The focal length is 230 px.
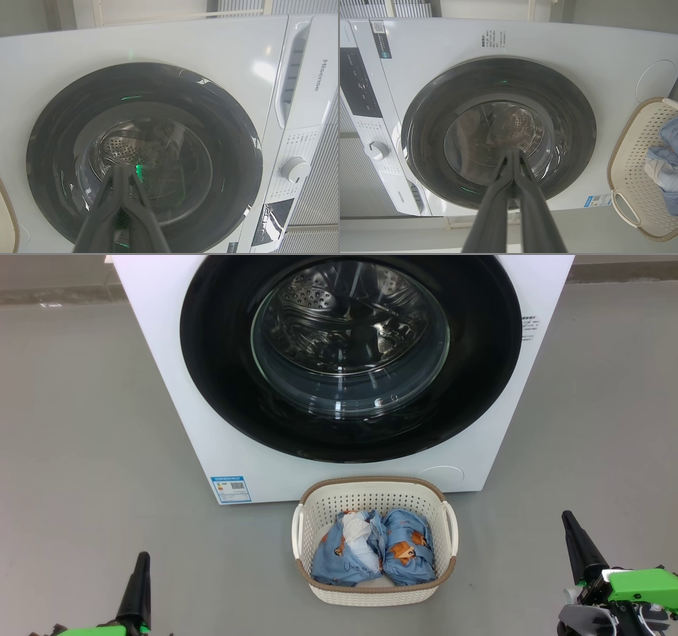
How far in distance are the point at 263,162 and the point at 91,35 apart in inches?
16.89

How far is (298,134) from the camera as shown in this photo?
20.42 inches

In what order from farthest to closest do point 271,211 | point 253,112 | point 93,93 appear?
1. point 271,211
2. point 253,112
3. point 93,93

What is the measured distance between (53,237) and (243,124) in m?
0.527

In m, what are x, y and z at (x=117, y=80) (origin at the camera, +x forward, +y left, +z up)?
(0.385, 0.088, 0.077)

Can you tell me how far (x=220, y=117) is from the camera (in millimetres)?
430

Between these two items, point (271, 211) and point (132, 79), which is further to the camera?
point (271, 211)

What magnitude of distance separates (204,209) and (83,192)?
0.919 ft

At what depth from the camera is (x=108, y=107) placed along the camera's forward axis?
0.402 meters

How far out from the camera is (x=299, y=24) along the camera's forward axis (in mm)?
431

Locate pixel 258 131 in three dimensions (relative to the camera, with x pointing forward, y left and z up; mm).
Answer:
(492, -176, -13)

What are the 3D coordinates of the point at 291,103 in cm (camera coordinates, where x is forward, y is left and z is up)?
(48.5, -23.1, 4.1)

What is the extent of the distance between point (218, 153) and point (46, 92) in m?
0.354

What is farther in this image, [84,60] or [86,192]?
[86,192]

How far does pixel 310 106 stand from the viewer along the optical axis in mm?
500

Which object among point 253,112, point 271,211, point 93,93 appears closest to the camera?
point 93,93

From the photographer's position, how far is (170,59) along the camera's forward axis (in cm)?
41.2

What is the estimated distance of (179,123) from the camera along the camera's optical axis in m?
0.456

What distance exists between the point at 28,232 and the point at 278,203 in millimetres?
631

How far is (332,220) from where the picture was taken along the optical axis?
6.160 ft

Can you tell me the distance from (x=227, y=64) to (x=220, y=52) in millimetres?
25

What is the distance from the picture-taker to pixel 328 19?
1.439 ft
